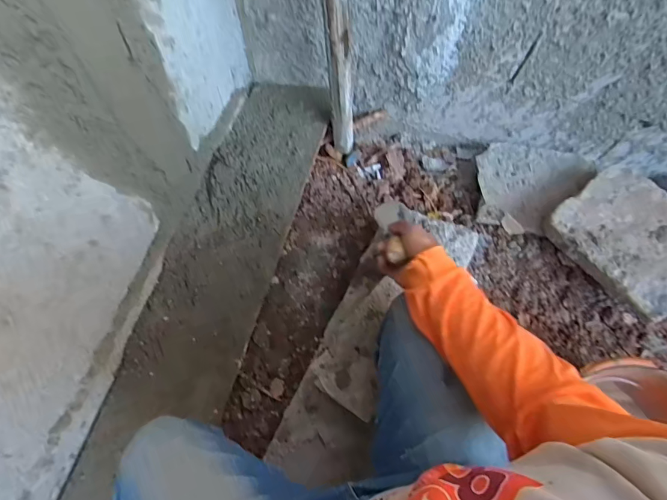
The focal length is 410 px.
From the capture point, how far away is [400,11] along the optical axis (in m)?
0.789

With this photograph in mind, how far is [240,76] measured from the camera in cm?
108.7

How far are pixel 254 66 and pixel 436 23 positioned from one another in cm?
52.8

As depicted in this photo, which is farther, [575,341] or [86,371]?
[575,341]

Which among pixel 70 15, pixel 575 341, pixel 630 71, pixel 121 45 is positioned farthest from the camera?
pixel 575 341

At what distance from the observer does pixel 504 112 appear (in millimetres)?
954

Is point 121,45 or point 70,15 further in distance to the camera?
point 121,45

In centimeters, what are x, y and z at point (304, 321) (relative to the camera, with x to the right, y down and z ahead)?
(-6.7, 16.1, 91.7)

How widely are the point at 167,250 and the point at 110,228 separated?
0.728 feet

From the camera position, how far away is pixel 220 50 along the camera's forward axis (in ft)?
3.106

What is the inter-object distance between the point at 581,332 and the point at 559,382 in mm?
591

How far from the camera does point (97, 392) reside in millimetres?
839

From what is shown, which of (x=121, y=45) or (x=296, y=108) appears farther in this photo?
(x=296, y=108)

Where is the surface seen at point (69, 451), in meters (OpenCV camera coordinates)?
(-0.523, 0.399, 0.803)

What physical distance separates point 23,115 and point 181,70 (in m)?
0.375

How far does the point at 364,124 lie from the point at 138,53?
22.80 inches

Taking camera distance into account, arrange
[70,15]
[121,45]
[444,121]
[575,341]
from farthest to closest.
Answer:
[444,121], [575,341], [121,45], [70,15]

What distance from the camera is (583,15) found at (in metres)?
0.699

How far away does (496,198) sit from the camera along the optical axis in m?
0.993

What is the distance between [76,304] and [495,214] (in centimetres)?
88.8

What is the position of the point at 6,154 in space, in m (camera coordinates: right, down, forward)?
(-0.404, -0.119, 0.498)

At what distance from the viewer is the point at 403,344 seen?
56.9cm

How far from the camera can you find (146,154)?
749 mm
